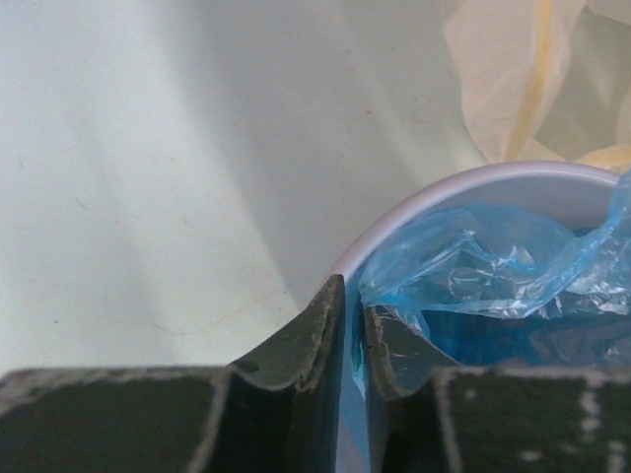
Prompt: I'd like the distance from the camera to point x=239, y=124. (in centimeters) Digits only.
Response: 46.3

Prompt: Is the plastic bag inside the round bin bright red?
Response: No, it's blue.

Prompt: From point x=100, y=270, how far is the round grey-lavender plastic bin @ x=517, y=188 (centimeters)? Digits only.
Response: 41.1

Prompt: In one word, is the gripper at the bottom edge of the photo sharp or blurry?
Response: Blurry

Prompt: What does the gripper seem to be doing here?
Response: It seems to be handling the plastic bag that lines a round bin.

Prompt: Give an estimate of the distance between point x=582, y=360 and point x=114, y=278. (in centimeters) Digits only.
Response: 42.1

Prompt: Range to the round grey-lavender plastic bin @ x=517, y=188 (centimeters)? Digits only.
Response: 19.2

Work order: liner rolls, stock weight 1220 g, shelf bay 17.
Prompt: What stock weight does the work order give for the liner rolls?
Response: The work order gives a stock weight of 1220 g.

